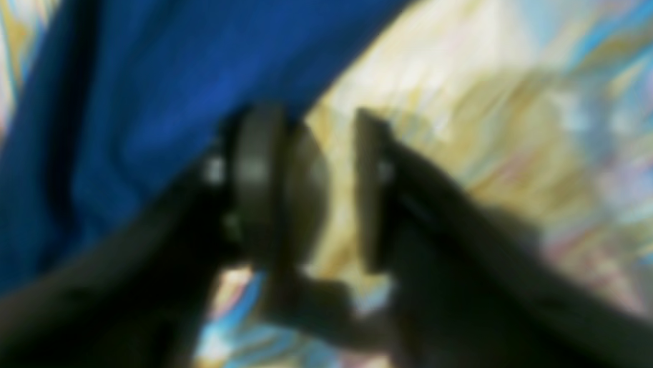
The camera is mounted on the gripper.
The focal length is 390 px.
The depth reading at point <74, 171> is 12.6 centimetres.
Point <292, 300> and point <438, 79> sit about 8.4 centimetres from each other.
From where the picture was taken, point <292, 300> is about 12.7 centimetres away.
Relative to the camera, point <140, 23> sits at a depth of 13.4 centimetres.
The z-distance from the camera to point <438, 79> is 12.5 centimetres.
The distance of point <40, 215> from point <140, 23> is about 7.3 centimetres.
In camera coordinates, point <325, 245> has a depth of 12.7 centimetres.
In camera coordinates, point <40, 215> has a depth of 12.4 centimetres.
